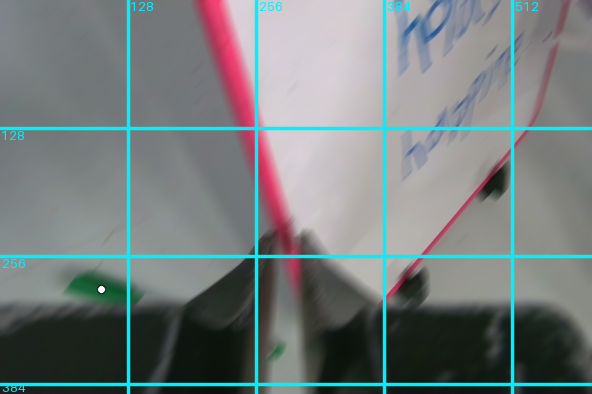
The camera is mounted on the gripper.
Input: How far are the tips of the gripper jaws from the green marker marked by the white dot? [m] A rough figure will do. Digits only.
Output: 0.16
